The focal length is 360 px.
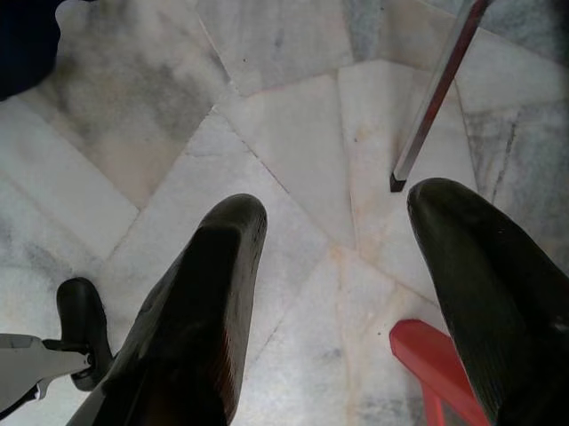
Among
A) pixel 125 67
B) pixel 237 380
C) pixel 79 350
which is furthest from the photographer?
pixel 125 67

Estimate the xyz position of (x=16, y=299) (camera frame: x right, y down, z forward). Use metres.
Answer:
(-0.466, 0.154, 0.617)

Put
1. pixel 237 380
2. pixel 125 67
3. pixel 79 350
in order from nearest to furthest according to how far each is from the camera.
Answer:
1. pixel 237 380
2. pixel 79 350
3. pixel 125 67

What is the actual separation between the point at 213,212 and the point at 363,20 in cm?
70.5

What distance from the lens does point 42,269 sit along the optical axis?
621 millimetres

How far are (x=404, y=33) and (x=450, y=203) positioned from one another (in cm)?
70.6

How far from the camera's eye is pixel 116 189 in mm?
635

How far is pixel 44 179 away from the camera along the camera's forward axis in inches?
24.72

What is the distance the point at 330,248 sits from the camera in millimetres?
657

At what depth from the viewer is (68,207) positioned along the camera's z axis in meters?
0.63

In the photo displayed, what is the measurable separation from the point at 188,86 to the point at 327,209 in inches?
13.24

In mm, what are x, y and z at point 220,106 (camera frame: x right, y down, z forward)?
(-119, -189, 653)

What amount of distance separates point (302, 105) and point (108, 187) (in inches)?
14.93

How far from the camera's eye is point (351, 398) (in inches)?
25.62

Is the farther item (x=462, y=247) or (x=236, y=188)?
(x=236, y=188)

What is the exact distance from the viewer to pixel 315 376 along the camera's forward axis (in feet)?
2.12

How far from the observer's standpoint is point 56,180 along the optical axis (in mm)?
629

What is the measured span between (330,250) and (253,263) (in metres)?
0.58

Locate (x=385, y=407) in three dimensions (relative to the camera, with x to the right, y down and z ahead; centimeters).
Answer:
(18.0, 36.0, 65.4)

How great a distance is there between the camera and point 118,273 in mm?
629

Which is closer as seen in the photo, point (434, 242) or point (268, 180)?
point (434, 242)

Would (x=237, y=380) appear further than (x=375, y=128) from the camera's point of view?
No

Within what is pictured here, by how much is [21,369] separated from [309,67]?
62.1cm
